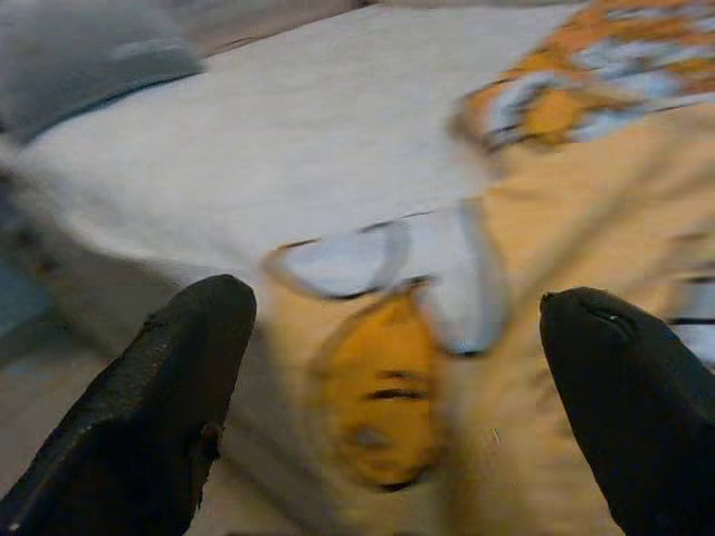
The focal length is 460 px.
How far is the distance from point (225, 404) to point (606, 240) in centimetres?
31.0

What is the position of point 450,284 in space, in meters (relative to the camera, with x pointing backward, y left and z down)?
(-0.330, -0.063, 0.009)

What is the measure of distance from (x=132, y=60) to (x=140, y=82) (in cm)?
4.1

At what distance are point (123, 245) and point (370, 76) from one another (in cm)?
51.4

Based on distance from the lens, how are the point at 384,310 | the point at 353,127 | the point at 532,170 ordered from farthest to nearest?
the point at 353,127 > the point at 532,170 > the point at 384,310

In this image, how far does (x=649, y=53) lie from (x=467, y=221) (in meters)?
0.581

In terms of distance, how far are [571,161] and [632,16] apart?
757 millimetres

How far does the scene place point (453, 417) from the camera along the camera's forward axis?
0.285 m

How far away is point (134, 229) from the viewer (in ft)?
1.938

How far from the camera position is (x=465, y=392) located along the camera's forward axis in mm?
286

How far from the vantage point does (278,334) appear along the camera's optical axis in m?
0.366

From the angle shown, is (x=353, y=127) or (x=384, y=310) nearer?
(x=384, y=310)

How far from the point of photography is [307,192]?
0.528 m

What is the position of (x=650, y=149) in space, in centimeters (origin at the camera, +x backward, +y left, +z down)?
(-36.3, -22.9, -9.7)

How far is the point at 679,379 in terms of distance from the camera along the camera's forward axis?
66mm

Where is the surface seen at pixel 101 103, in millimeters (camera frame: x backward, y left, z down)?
(-898, 515, -332)

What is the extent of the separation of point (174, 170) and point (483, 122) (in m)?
0.415

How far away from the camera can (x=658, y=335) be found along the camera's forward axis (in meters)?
0.075

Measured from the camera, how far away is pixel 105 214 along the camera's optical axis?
25.07 inches

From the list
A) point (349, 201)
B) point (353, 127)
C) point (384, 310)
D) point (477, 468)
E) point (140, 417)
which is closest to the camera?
point (140, 417)

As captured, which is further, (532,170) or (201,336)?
(532,170)

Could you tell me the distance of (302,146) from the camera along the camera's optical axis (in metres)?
0.628

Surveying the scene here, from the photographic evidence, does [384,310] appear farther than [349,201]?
No
